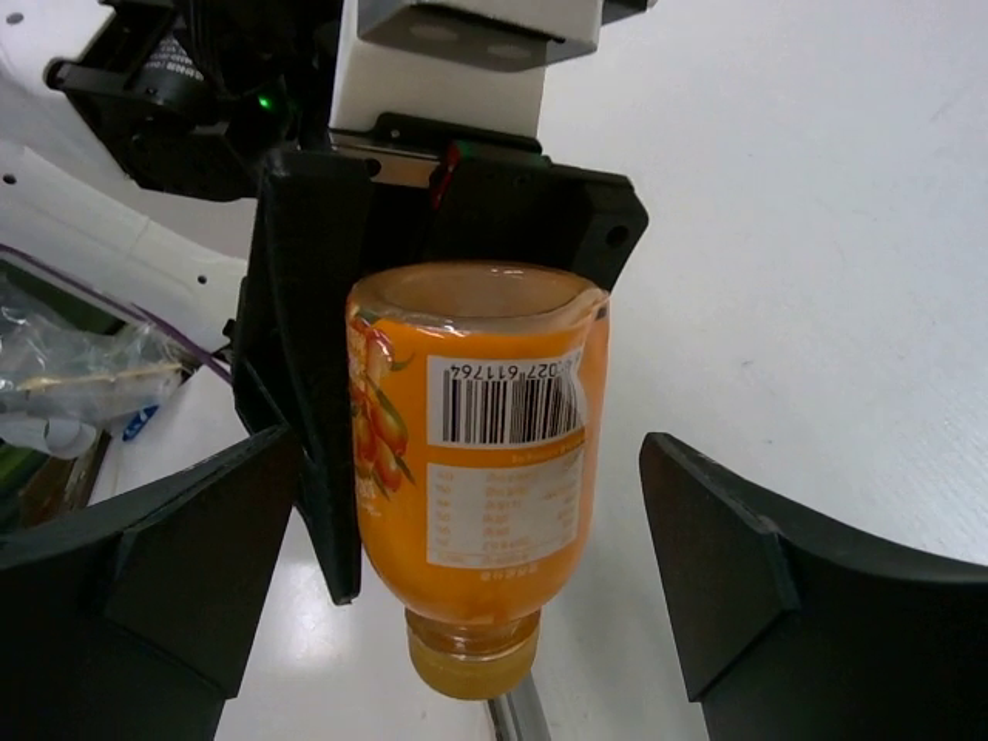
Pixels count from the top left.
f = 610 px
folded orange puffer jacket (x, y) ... no folded orange puffer jacket in this image
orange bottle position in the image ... (480, 493)
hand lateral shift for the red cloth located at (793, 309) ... no red cloth in view
